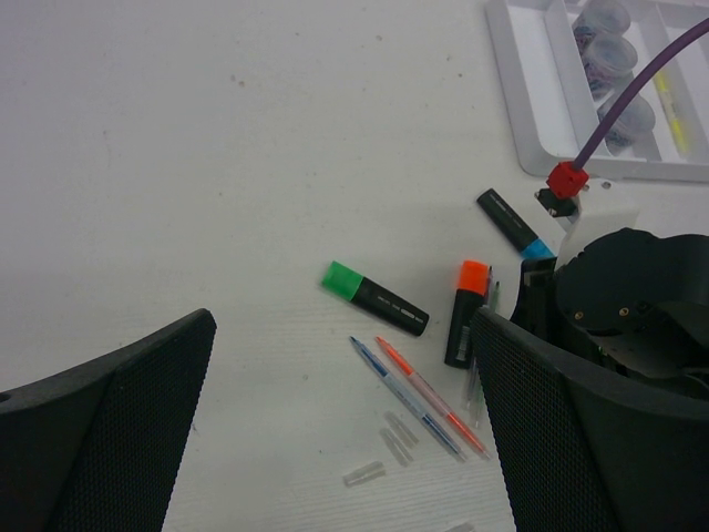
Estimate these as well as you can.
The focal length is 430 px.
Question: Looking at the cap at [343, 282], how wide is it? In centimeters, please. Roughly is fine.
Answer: 3cm, roughly.

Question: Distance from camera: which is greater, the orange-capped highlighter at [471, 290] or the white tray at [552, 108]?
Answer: The white tray sits farther back.

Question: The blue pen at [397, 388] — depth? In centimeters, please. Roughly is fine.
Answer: Depth: 38cm.

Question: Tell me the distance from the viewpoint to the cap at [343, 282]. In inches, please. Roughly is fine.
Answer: Somewhere near 15in.

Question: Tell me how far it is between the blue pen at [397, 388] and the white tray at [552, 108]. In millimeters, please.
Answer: Looks like 400mm.

